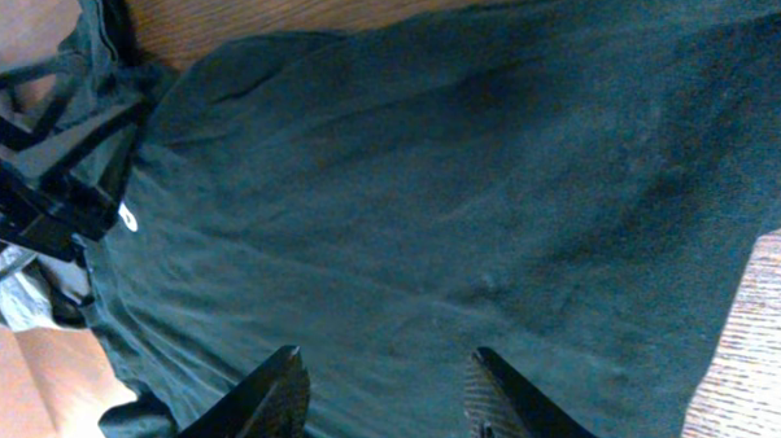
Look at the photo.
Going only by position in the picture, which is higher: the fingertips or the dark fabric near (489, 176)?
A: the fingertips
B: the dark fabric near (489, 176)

B

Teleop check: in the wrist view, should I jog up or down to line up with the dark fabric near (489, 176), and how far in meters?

Up: 0.019 m.

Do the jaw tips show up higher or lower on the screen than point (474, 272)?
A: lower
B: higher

A

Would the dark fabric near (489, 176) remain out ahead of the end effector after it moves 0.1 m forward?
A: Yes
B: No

B

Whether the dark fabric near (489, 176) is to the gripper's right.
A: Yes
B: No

A

